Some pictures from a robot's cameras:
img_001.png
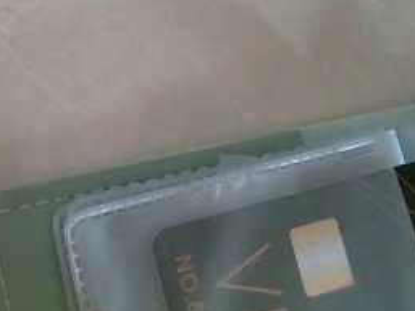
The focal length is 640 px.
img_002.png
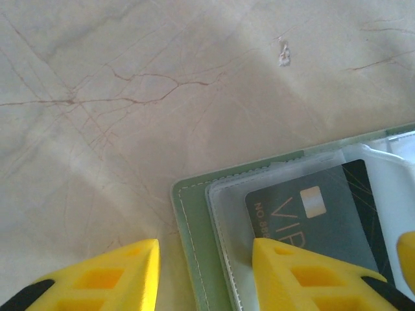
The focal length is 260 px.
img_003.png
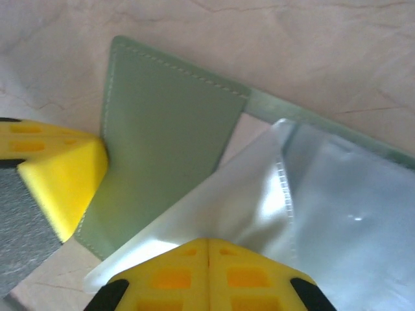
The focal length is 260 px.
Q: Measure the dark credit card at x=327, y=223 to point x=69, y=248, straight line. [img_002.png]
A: They're about 9.9 centimetres apart.
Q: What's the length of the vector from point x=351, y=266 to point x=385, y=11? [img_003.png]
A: My estimate is 7.4 centimetres.
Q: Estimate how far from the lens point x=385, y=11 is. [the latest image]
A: About 6.7 centimetres from the camera.
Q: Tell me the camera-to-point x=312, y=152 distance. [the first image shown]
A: That's 11.2 centimetres.
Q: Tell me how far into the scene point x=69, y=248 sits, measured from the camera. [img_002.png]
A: Depth: 8.9 centimetres.
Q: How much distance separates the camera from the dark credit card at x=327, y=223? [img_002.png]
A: Roughly 10.3 centimetres.
